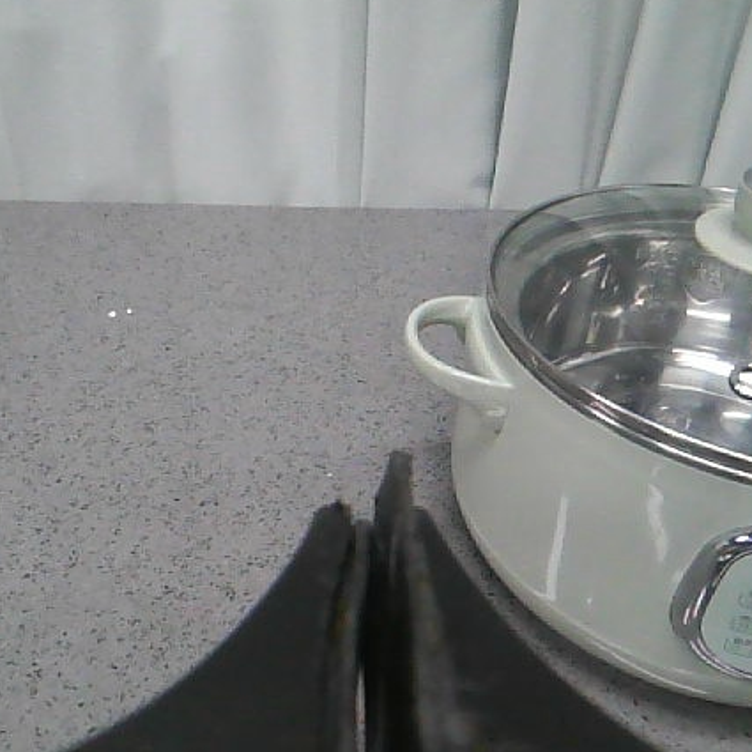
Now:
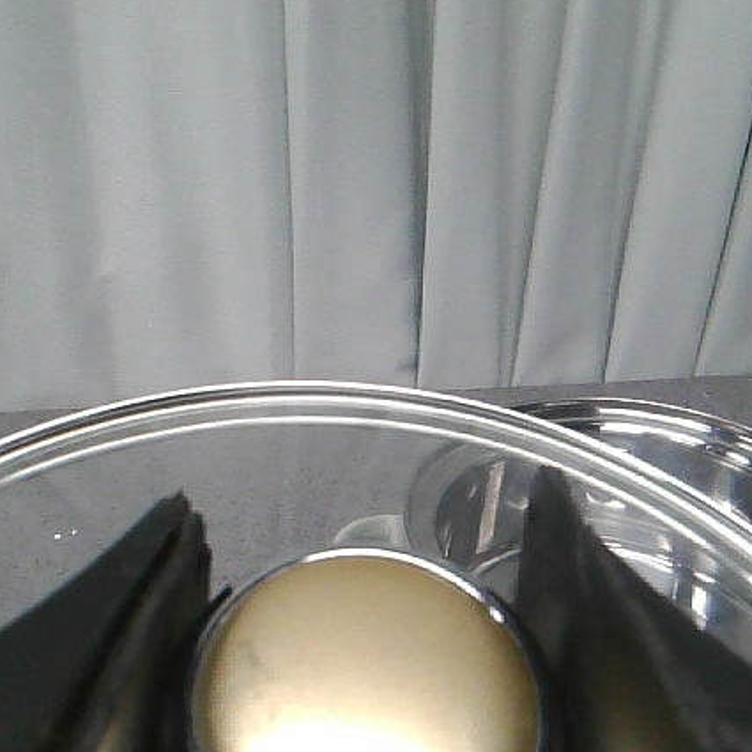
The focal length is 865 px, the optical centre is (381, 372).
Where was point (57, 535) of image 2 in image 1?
[112, 312]
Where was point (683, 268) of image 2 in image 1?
out of view
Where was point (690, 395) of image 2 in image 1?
out of view
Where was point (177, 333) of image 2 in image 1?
[240, 128]
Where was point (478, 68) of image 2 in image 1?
out of view
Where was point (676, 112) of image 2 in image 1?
out of view
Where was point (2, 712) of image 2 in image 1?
on the gripper
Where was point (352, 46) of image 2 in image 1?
out of view
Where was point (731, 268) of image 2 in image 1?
out of view
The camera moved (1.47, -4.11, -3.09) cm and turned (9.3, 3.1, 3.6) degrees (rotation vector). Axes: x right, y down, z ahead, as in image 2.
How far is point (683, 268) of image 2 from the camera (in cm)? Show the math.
In image 1: out of view, so can't triangulate
Depth by eye: about 81.4 cm
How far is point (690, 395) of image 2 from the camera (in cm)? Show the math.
In image 1: out of view, so can't triangulate
Depth by eye: about 83.5 cm
